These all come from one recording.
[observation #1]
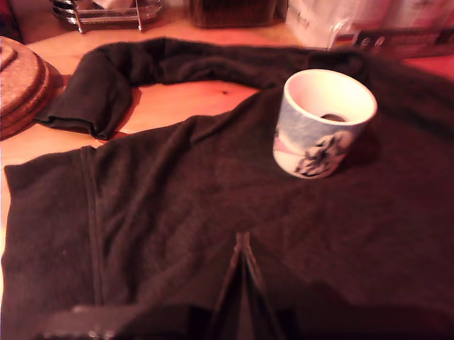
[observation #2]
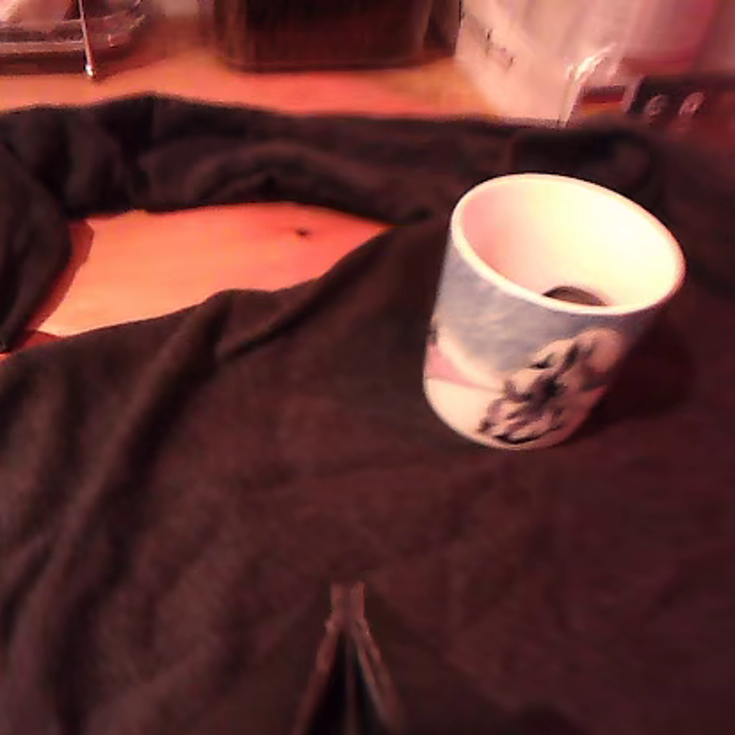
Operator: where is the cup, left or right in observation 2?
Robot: right
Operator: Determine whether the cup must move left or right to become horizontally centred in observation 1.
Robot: left
